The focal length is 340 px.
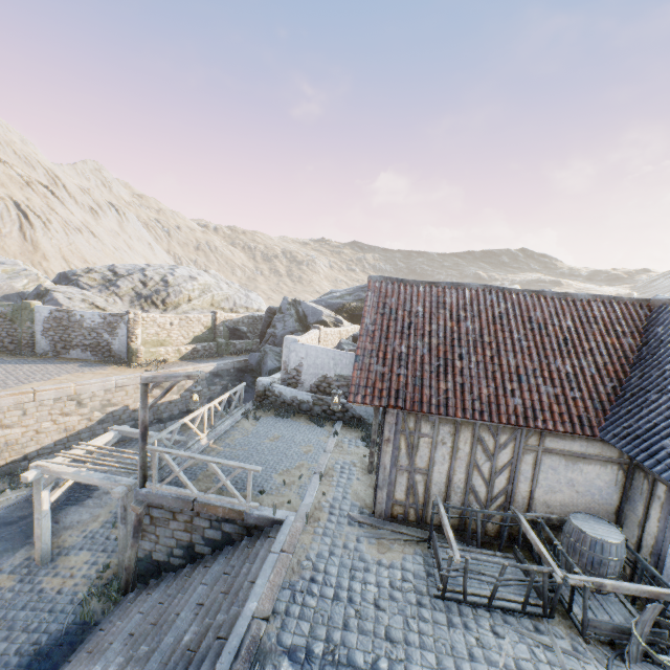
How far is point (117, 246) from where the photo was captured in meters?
64.8

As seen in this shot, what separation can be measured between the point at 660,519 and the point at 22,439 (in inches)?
829

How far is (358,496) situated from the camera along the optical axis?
9.14 m

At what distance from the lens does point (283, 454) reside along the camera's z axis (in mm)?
11047

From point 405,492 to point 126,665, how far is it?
246 inches

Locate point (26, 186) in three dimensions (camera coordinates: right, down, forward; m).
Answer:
(-48.06, -23.09, 52.22)

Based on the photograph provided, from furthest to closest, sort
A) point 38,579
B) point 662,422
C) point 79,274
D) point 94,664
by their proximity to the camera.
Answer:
point 79,274 > point 38,579 > point 94,664 > point 662,422

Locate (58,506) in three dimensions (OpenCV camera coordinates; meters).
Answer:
(-10.23, 6.32, 12.38)

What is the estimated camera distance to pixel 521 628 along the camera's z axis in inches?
228

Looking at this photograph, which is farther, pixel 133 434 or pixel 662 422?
pixel 133 434

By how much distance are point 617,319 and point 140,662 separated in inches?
509

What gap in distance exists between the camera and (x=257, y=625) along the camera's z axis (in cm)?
537

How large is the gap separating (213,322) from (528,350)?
2181cm

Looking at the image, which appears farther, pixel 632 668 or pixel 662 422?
pixel 662 422

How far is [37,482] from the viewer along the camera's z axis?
9.55 m

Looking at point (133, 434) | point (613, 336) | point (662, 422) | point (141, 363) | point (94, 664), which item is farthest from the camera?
point (141, 363)

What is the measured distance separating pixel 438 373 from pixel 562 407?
8.95 feet

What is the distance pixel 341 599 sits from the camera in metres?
6.04

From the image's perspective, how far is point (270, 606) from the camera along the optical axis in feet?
18.7

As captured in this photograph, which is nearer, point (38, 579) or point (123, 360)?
point (38, 579)

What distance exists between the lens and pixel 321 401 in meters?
14.5

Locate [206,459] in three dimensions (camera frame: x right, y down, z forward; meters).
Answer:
(-3.11, 3.01, 8.12)

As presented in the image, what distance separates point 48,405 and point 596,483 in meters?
19.9
